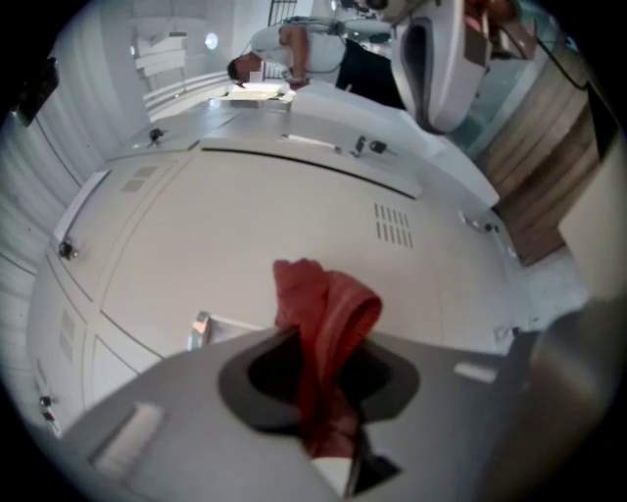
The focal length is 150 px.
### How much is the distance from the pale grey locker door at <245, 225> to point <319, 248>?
That's roughly 8.3cm.

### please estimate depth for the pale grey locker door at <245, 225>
14.8cm.

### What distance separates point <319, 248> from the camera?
I'd estimate 15.3cm.

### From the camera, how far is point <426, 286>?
Approximately 15.9cm.

